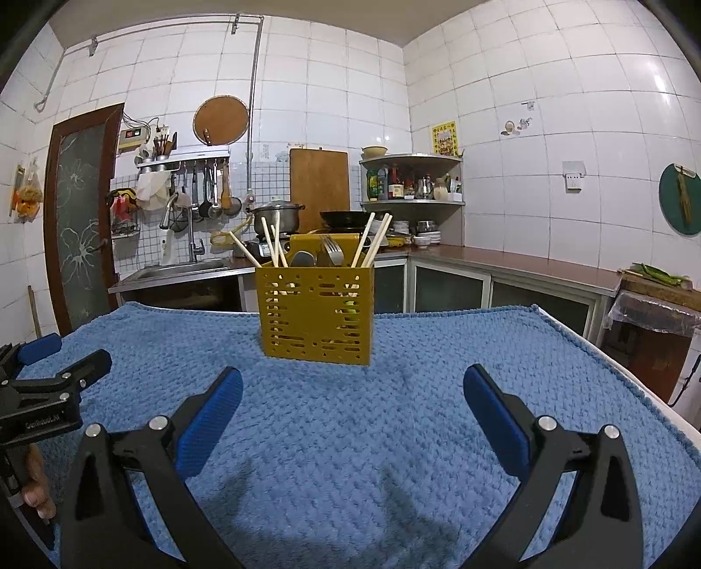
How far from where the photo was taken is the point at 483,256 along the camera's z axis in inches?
51.68

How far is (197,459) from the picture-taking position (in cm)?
6.1

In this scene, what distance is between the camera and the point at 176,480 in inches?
1.64

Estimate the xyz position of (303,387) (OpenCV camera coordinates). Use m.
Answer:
(-0.056, 0.116, 0.297)

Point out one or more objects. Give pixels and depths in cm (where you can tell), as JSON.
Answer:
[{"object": "yellow slotted utensil holder", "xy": [316, 316], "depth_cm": 34.3}, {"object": "box", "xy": [657, 302]}, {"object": "blue towel", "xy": [351, 420], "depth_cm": 24.1}, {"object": "corner shelf", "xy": [412, 180], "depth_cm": 185.6}, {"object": "fork", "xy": [332, 251], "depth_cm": 37.0}]

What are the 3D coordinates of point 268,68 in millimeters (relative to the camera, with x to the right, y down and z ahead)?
(-588, -1565, 1376)

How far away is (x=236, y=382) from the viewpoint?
3.92 inches

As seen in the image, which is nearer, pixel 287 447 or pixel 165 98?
pixel 287 447

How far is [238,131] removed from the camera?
4.584 ft

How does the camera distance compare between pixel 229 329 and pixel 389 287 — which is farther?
pixel 389 287

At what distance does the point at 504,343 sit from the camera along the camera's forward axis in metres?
0.377

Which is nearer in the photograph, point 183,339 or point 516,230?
point 183,339

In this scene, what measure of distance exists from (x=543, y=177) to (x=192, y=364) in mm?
1755

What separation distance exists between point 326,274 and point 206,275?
2.928ft

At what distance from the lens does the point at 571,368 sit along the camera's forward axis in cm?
27.7

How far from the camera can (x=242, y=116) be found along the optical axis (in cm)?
137.7

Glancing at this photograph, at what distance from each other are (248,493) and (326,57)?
2.423m

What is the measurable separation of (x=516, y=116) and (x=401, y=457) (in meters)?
1.859
